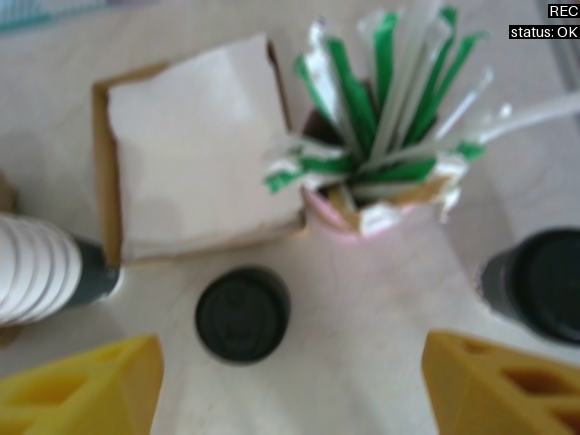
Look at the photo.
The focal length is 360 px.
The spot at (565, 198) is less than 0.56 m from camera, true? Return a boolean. True
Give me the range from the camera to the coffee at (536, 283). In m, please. It's 0.254 m away.
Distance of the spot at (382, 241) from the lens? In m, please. 0.391 m or so.
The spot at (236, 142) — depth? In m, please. The depth is 0.387 m.
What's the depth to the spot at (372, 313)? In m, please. I'd say 0.380 m.
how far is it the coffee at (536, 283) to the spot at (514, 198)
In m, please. Roughly 0.162 m.
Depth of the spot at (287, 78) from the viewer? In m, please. 0.439 m or so.
